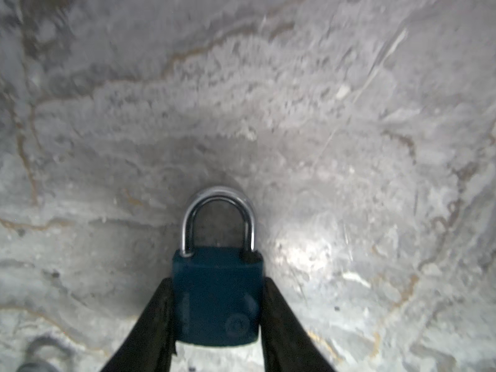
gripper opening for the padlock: 1.4 inches
